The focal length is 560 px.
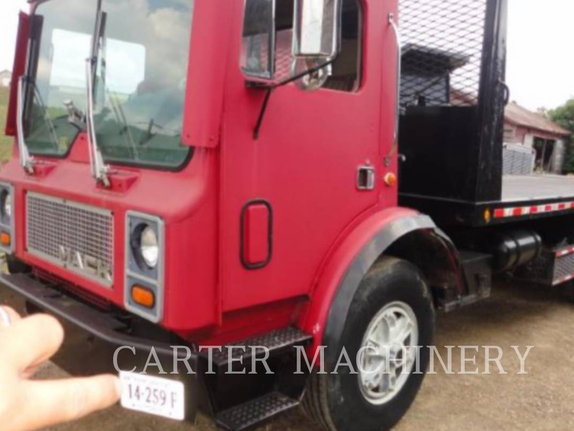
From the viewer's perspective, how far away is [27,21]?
3390 millimetres

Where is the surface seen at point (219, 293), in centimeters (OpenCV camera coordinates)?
(-27, 31, 225)

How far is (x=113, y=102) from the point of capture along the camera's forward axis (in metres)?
2.61

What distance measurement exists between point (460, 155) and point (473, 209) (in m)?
0.37

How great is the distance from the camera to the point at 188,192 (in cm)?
217

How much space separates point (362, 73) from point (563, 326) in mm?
3377

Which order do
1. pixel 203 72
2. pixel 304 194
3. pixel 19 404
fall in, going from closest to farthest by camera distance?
1. pixel 19 404
2. pixel 203 72
3. pixel 304 194

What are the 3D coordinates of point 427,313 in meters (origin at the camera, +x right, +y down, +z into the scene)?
(0.81, 0.56, 3.18)

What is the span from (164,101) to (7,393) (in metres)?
2.02

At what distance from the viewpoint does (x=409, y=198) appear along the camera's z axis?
12.2 feet

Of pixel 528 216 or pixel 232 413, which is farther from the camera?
pixel 528 216

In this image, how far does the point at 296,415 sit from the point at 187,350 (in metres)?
1.29

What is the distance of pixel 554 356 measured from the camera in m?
4.18

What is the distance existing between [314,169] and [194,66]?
734mm

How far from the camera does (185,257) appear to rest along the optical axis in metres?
2.12

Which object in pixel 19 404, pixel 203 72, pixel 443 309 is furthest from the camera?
pixel 443 309

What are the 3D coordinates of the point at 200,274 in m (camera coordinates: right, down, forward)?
(-0.33, 0.23, 2.18)

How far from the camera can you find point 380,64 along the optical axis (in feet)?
9.34

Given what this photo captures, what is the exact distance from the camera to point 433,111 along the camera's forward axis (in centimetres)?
361

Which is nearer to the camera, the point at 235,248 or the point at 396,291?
the point at 235,248

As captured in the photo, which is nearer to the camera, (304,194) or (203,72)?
(203,72)

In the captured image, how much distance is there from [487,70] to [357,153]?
1.16 meters

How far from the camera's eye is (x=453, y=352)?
426 cm
